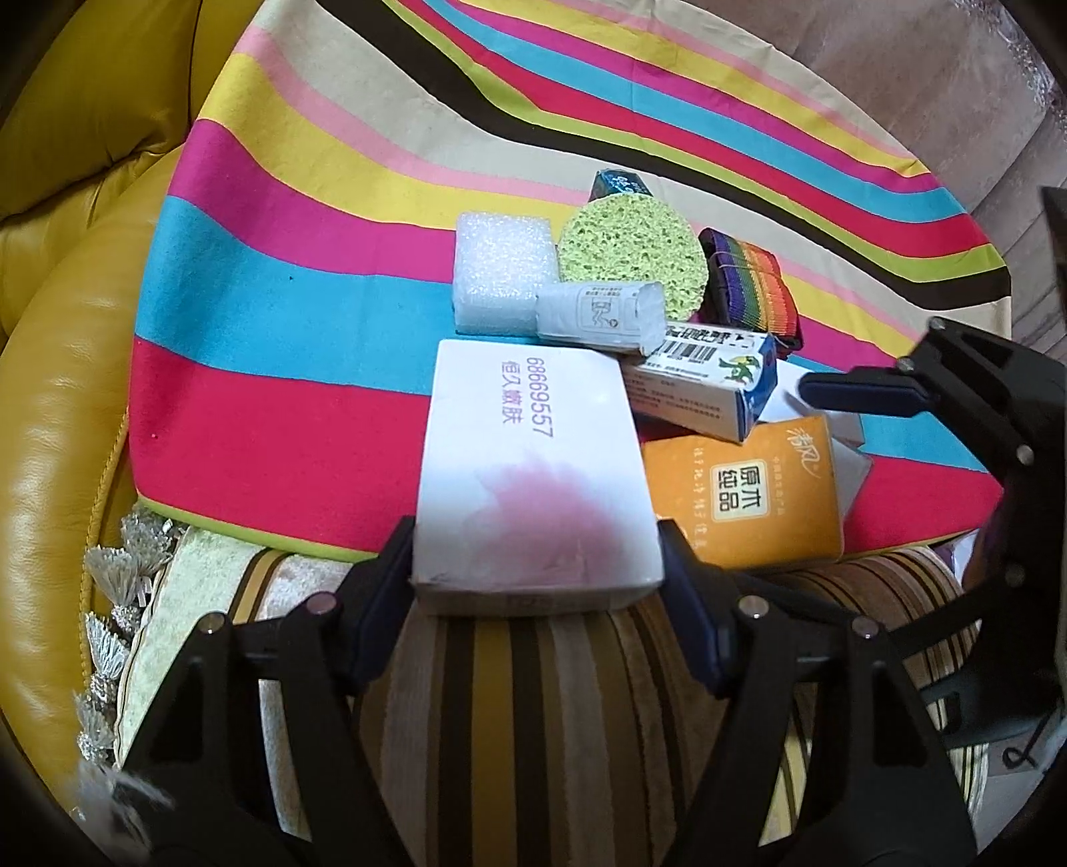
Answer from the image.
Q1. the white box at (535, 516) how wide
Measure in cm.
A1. 6.2 centimeters

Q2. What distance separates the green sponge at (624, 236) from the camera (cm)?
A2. 18.8 centimeters

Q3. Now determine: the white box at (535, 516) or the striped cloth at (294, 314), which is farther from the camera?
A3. The striped cloth

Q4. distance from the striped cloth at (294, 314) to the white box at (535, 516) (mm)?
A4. 151 millimeters

